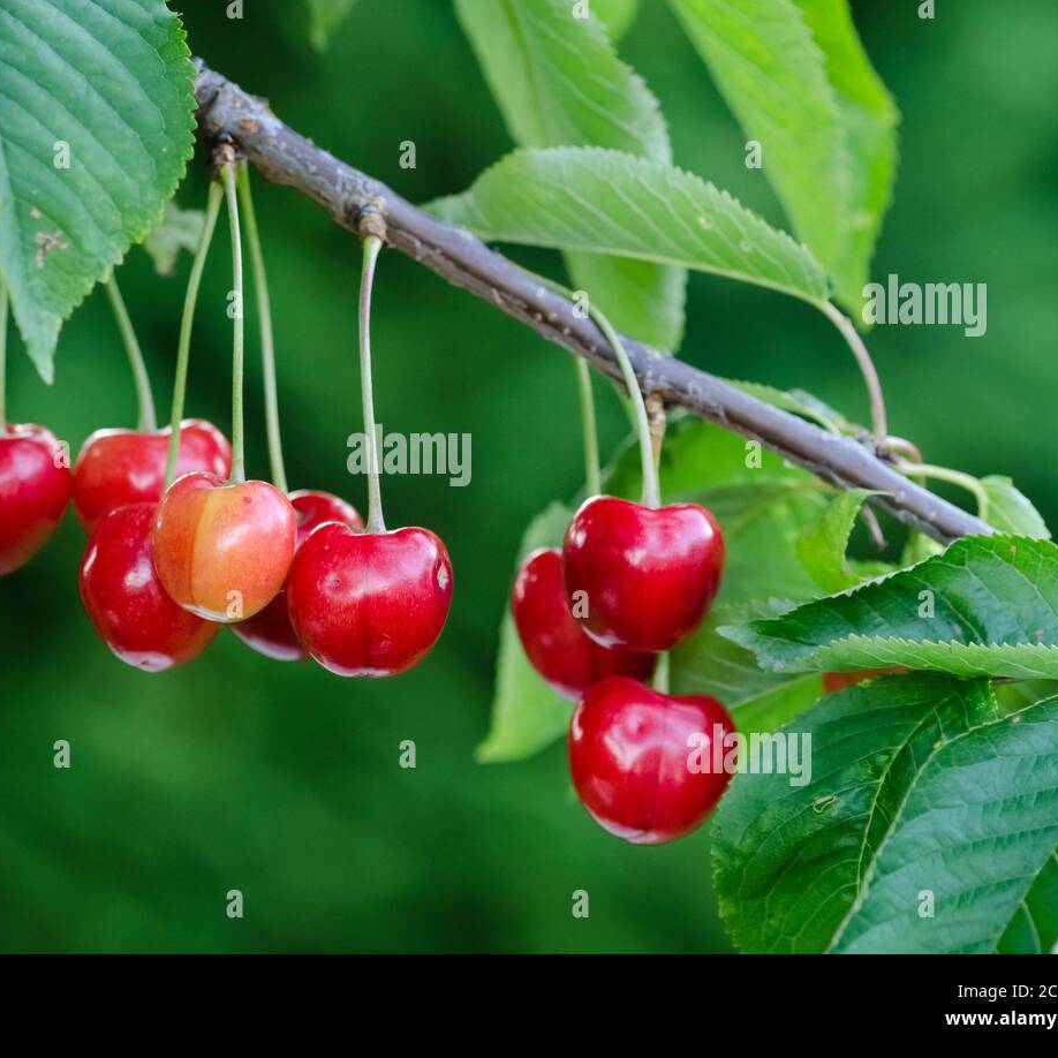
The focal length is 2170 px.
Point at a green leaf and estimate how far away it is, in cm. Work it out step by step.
Location: (632, 217)
Edges: (430, 205), (823, 271)
Apparent span = √((823 − 430)² + (271 − 205)²) = 399 px
Physical span ≈ 5.8 cm
Distance = focal length × physical span / apparent span = 2170 × 5.8 / 399 = 31.5 cm
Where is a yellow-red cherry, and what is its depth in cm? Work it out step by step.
Location: (224, 545)
Edges: (220, 481), (227, 622)
Apparent span = √((227 − 220)² + (622 − 481)²) = 141 px
Physical span ≈ 1.9 cm
Distance = focal length × physical span / apparent span = 2170 × 1.9 / 141 = 29.2 cm
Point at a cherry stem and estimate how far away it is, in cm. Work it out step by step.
Location: (264, 327)
Edges: (243, 163), (282, 489)
Apparent span = √((282 − 243)² + (489 − 163)²) = 328 px
Physical span ≈ 4.6 cm
Distance = focal length × physical span / apparent span = 2170 × 4.6 / 328 = 30.4 cm
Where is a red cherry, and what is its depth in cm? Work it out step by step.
Location: (648, 758)
Edges: (583, 696), (708, 814)
Apparent span = √((708 − 583)² + (814 − 696)²) = 172 px
Physical span ≈ 2.4 cm
Distance = focal length × physical span / apparent span = 2170 × 2.4 / 172 = 30.3 cm
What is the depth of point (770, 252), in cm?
31.5
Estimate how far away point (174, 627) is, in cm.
29.4
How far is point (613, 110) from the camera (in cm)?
33.6
